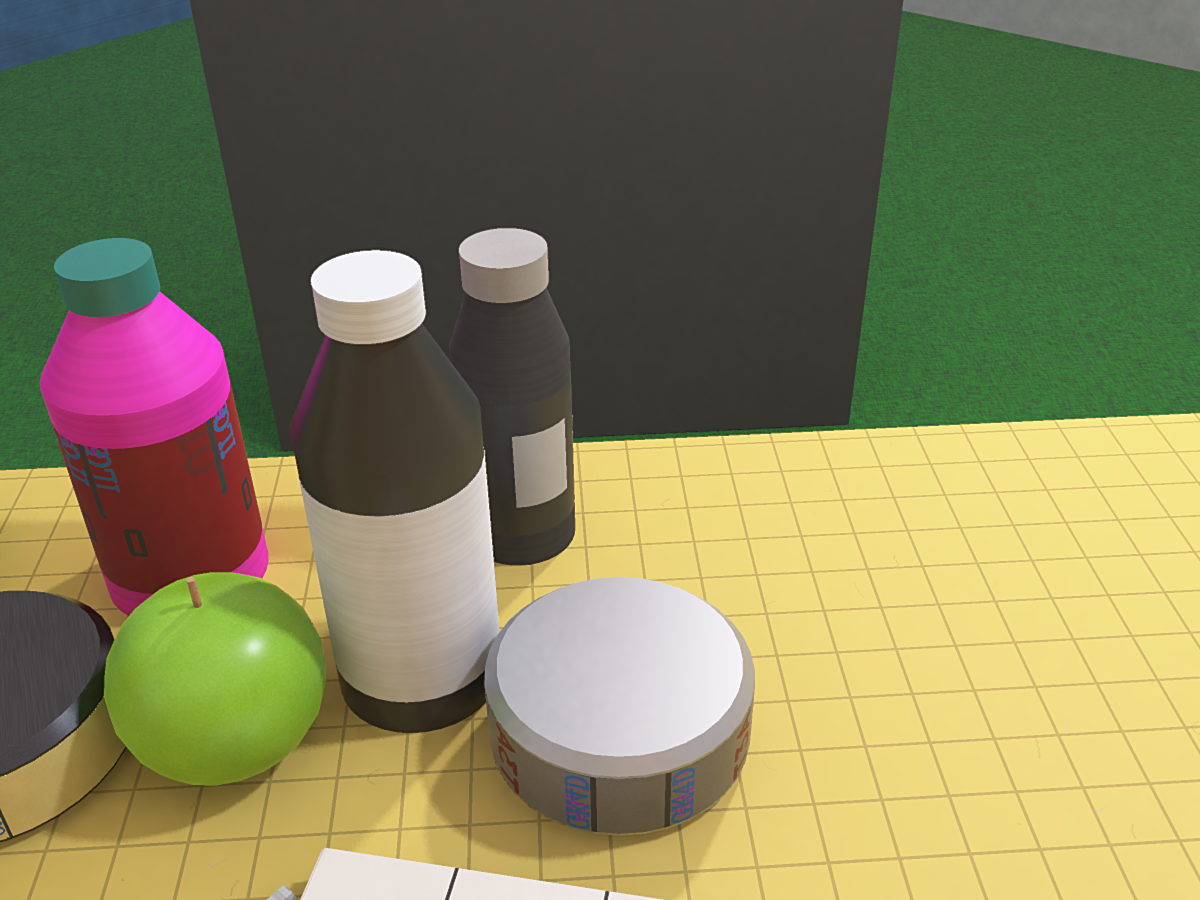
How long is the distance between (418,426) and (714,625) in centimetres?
12.0

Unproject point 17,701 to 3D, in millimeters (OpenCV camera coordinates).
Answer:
(-177, 76, 374)

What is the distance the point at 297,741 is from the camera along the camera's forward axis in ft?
1.25

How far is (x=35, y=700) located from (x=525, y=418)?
0.18 metres

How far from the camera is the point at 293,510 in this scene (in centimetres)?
50.4

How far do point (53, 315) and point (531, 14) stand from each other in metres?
1.18

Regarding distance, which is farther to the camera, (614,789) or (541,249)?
(541,249)

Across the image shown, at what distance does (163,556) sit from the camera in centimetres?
43.2

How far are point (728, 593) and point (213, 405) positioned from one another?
0.20 m

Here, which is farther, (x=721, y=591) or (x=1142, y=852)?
(x=721, y=591)

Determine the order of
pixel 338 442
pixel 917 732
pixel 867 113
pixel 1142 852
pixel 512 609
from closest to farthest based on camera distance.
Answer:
1. pixel 338 442
2. pixel 1142 852
3. pixel 917 732
4. pixel 512 609
5. pixel 867 113

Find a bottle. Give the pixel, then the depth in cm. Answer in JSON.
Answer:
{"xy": [395, 500], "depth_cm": 35.1}

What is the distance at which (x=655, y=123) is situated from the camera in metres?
1.60

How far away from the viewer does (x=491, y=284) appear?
411 millimetres

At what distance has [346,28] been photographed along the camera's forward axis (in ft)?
4.94

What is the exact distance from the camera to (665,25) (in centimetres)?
152.7

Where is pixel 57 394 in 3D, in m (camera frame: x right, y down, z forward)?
(-0.177, -0.018, 0.401)

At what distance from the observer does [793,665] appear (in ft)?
1.41
